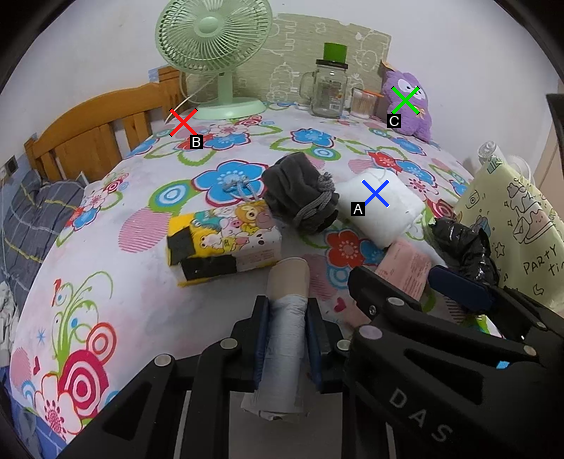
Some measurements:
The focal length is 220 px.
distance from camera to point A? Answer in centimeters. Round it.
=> 18cm.
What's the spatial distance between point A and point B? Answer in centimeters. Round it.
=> 43cm.
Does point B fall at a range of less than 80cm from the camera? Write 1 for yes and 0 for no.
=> 1
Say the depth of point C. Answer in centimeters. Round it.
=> 39cm.
